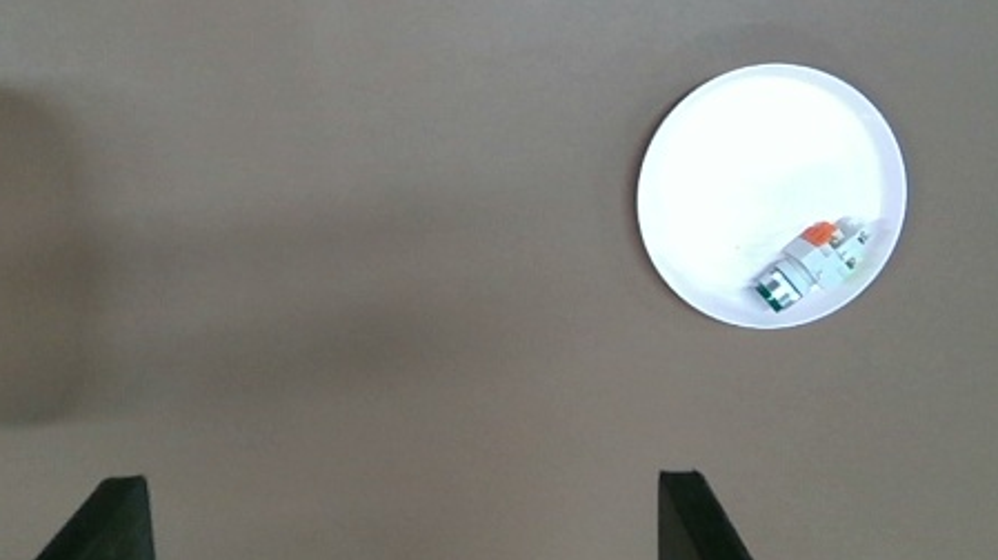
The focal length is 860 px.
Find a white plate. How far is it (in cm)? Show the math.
Position in the image: (774, 150)
Endpoints: (639, 196), (905, 196)
Size in the image = 905 - 639 = 266 px
Real size ≈ 18.3 cm
Depth = focal length * real size / size in the image = 860 * 18.3 / 266 = 59.2 cm
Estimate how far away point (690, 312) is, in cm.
62.0
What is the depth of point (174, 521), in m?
0.66
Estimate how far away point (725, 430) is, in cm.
63.0
